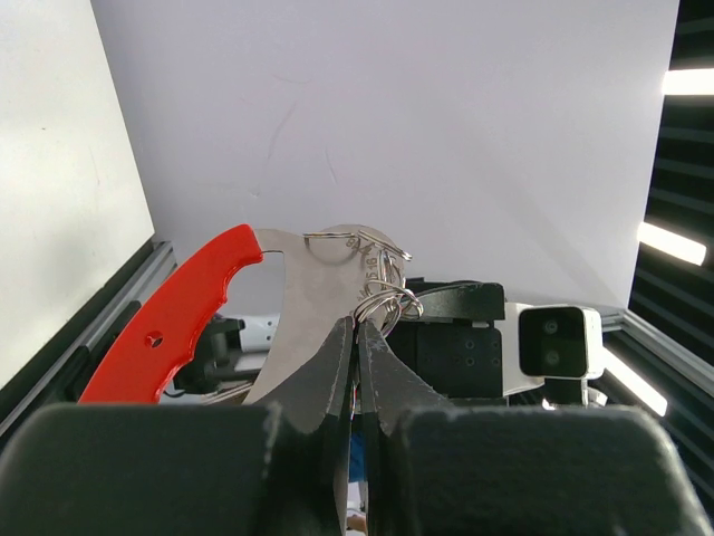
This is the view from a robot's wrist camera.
Q1. Who's farther from the camera here, the spot at pixel x=223, y=112 or the pale grey metal tag seen at x=307, y=296?
A1. spot at pixel x=223, y=112

Q2. Which is nearer to us in this shot, the spot at pixel x=465, y=354 or the spot at pixel x=367, y=69?
A2. spot at pixel x=465, y=354

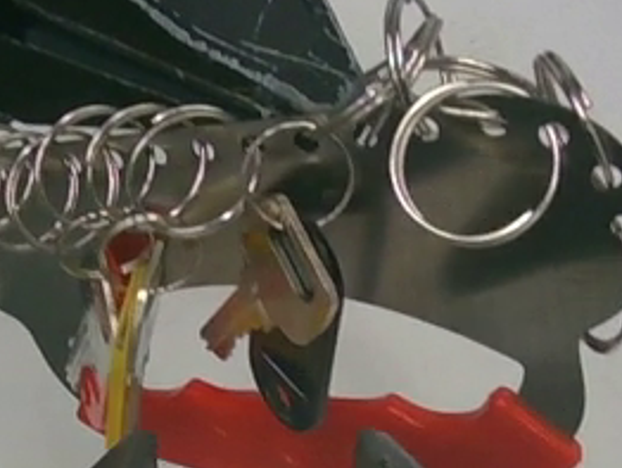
Q3. Who's farther from the camera here, the flat silvery plate seen at x=499, y=276 or the spot at pixel x=319, y=445?
A3. spot at pixel x=319, y=445

Q4. Which is nearer to us in this shot, the keys seen at x=281, y=324 or the spot at pixel x=226, y=381?
A4. keys seen at x=281, y=324

